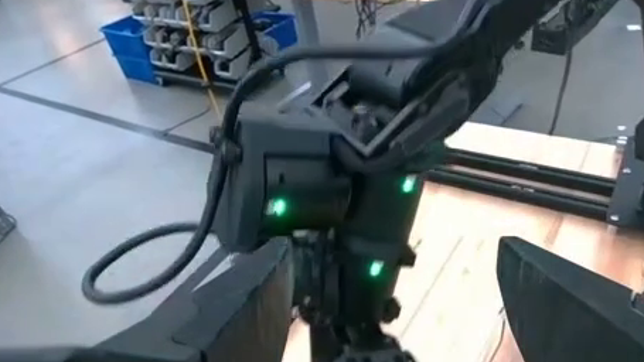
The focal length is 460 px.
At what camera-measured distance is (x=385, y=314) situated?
1.022 ft

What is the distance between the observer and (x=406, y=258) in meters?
0.299

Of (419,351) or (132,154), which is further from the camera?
(132,154)

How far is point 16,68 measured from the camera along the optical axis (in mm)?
4351

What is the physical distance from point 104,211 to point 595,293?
2.611 m

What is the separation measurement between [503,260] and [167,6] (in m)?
3.322

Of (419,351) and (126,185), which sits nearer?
(419,351)

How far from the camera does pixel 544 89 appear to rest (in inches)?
99.06

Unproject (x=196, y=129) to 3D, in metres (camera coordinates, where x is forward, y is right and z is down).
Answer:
(2.933, -0.778, -0.322)

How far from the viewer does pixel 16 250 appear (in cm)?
228.4

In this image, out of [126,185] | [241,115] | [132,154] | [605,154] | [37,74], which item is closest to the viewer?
[241,115]

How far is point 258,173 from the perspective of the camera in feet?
0.765

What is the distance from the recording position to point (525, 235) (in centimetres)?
60.0

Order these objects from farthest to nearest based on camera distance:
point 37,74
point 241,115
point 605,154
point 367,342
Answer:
point 37,74, point 605,154, point 367,342, point 241,115

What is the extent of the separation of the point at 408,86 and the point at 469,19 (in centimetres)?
5.4

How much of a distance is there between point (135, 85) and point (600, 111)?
10.654 ft

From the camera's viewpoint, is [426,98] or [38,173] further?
[38,173]

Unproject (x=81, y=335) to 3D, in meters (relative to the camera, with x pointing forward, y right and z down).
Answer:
(1.796, -0.903, 0.586)

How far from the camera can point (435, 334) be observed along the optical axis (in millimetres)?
516

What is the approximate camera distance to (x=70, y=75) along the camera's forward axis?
13.469 feet

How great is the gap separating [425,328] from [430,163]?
1.002 ft

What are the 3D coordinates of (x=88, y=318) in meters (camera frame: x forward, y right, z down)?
(1.858, -0.907, 0.540)

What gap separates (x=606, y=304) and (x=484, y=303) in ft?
1.664
